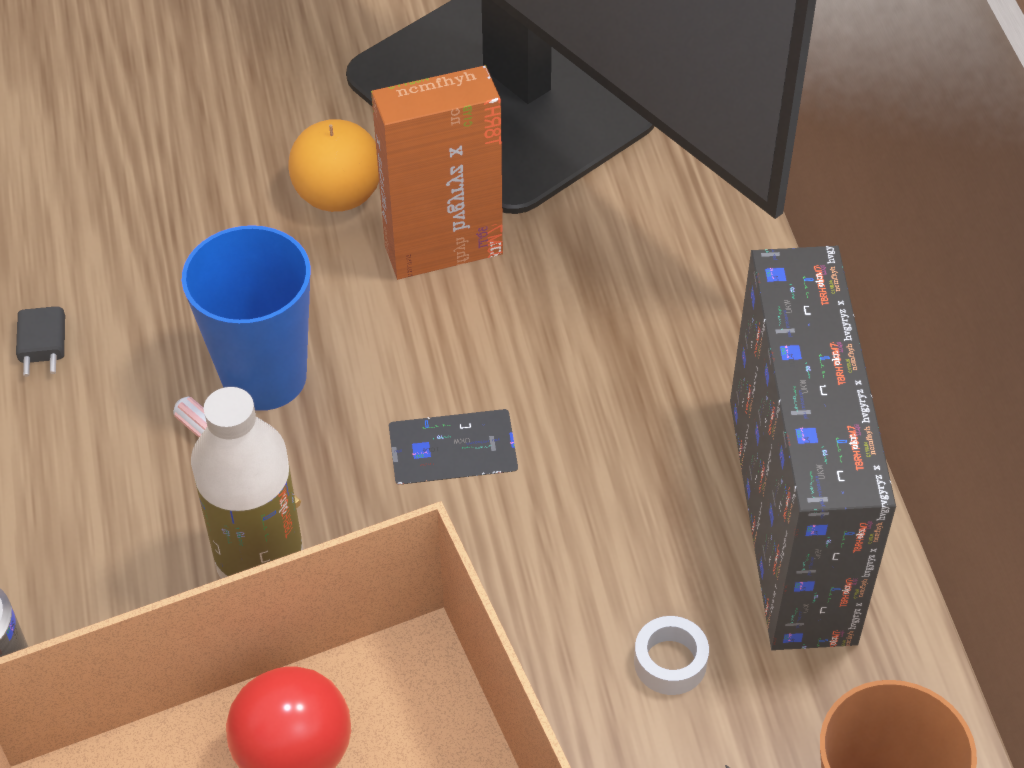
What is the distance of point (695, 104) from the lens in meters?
1.34

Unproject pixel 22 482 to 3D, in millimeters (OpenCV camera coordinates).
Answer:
(-340, 68, 1337)

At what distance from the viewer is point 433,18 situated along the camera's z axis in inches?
63.25

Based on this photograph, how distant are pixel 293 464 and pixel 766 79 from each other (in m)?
0.42

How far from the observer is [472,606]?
1.17 metres

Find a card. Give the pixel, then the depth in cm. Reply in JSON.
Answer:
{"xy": [452, 446], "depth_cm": 135.2}

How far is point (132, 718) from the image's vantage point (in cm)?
121.7

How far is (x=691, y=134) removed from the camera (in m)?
1.36

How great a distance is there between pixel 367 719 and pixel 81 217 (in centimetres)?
49.5

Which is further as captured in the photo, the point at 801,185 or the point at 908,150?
the point at 801,185

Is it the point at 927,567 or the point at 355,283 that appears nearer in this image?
the point at 927,567

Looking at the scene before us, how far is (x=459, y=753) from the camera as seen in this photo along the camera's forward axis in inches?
47.48

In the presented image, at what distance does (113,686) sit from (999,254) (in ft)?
2.37

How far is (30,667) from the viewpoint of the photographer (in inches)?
44.44

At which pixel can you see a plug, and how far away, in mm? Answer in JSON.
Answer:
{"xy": [40, 336], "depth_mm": 1395}

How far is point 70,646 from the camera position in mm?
1129

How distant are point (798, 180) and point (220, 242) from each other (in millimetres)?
773

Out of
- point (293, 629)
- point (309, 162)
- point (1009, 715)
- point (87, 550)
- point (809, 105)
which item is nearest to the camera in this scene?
point (293, 629)

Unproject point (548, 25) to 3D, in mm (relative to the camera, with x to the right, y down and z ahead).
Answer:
(27, -267, 1434)
